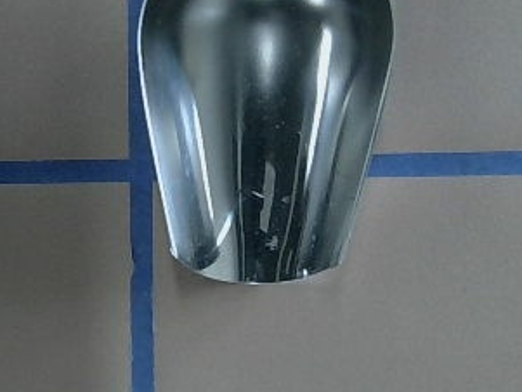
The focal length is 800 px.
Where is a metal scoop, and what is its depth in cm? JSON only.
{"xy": [267, 16], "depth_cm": 30.5}
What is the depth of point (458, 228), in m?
0.341
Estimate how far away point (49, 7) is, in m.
0.349
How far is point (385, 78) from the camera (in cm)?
30.6
